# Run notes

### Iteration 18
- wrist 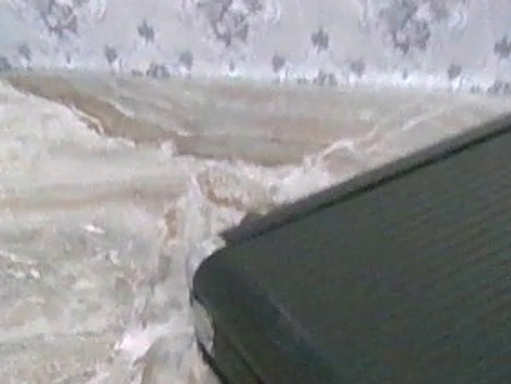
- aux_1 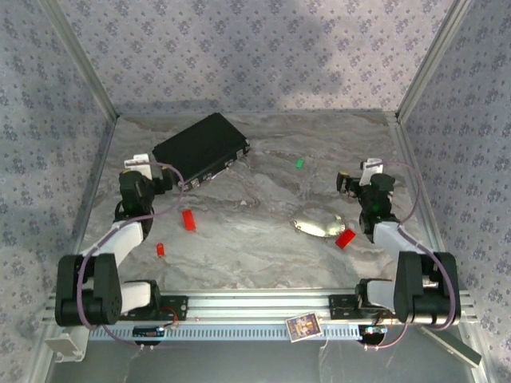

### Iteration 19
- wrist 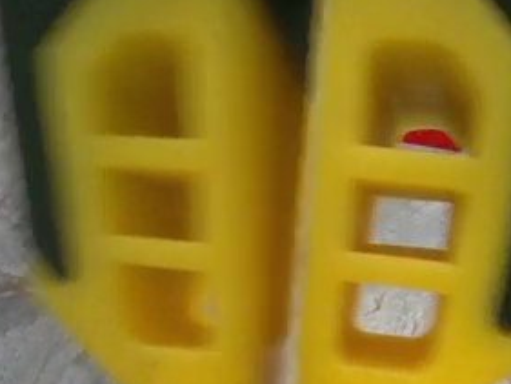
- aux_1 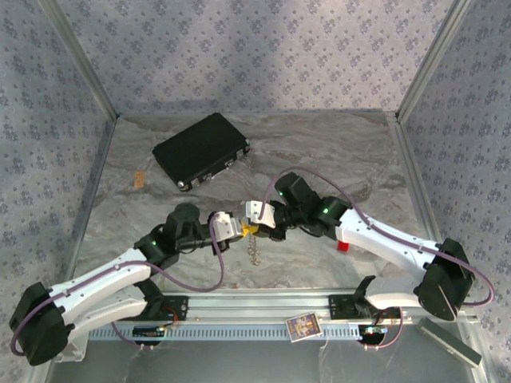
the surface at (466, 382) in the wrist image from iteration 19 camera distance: 7.0 centimetres
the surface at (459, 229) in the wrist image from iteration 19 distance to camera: 6.7 centimetres
